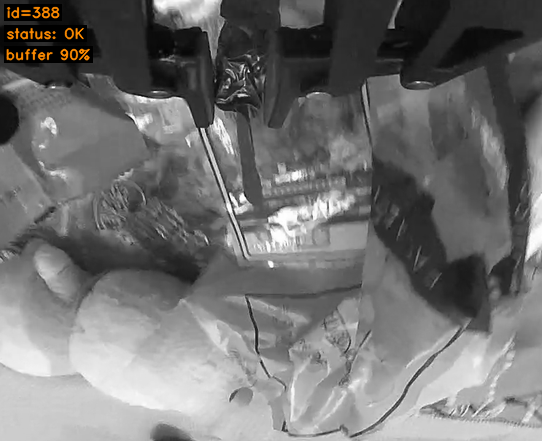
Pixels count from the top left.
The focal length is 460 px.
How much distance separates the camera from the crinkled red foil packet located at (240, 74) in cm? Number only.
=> 13.5
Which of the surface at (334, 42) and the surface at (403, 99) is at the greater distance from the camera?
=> surface at (403, 99)
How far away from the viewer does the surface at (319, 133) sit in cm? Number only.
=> 24.0
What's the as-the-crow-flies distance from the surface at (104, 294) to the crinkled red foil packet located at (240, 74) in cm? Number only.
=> 23.1
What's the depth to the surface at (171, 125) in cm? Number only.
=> 25.4
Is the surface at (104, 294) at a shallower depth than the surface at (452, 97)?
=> No
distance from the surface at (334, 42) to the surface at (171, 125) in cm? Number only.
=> 18.9
